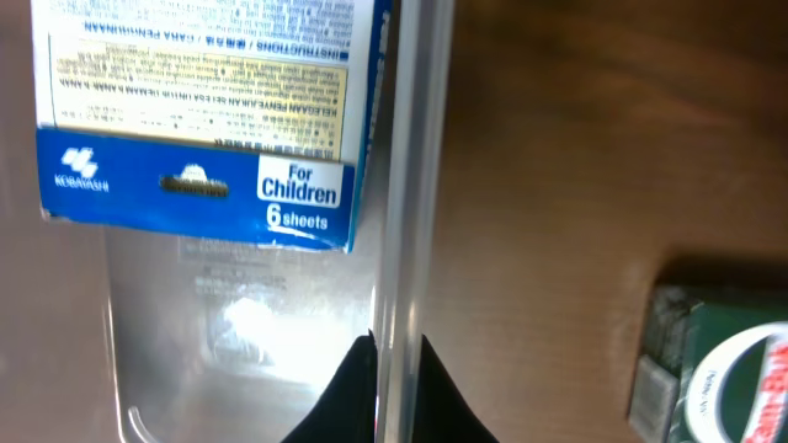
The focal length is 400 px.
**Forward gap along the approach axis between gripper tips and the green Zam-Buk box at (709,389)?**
31 mm.

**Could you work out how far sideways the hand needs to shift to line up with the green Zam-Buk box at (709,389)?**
Right by 112 mm.

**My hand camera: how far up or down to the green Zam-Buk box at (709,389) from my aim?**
Down by 41 mm.

